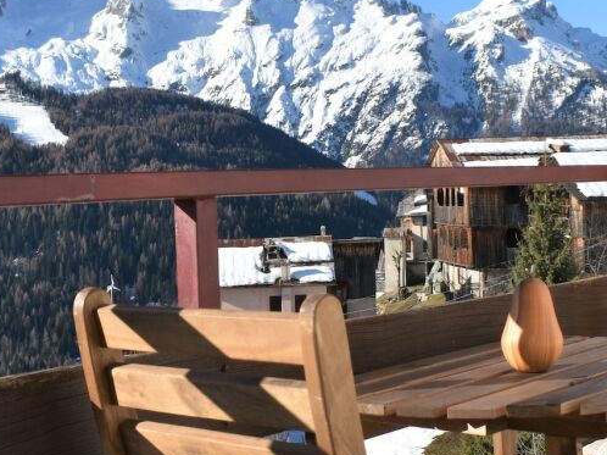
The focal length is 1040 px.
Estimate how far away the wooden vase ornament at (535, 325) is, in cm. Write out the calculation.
Endpoints: (531, 277), (531, 373)
Actual size ≈ 15.2 cm
Size in the image = 373 - 277 = 96 px
Distance from the camera = focal length * actual size / size in the image = 1040 * 15.2 / 96 = 164.7 cm
